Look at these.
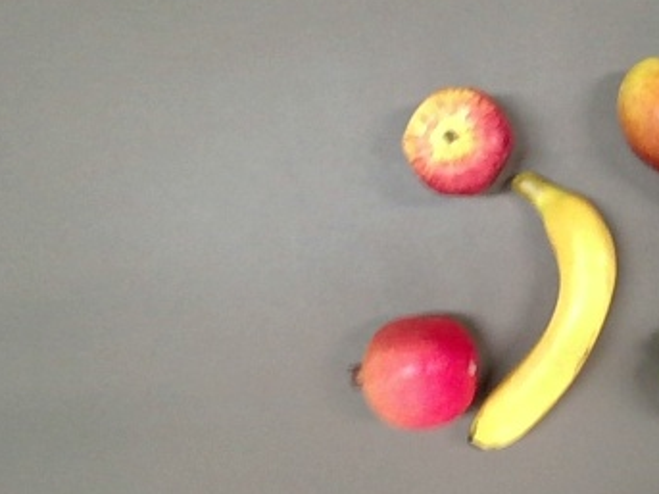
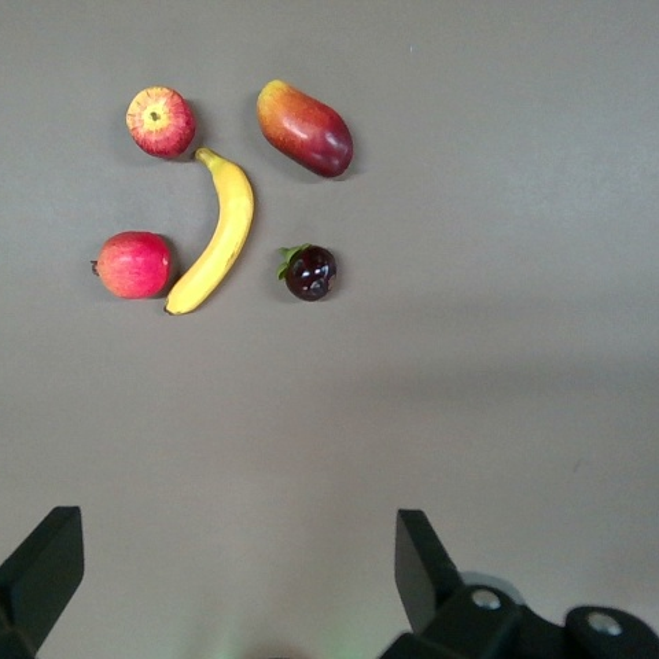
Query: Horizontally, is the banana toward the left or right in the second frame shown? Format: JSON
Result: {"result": "left"}
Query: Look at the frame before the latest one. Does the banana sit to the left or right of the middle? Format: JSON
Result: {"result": "right"}
